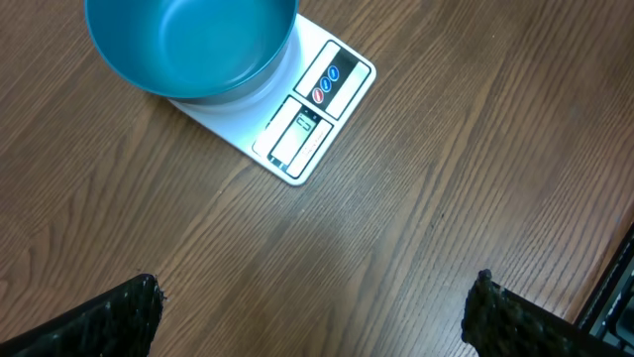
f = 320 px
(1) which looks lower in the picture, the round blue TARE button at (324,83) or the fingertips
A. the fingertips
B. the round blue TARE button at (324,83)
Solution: A
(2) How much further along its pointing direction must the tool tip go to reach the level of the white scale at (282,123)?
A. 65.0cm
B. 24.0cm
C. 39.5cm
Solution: B
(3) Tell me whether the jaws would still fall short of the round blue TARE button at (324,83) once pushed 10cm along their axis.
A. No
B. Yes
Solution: B
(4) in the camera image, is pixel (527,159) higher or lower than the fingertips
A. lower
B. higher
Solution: B
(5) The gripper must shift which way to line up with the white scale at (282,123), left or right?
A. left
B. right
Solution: A
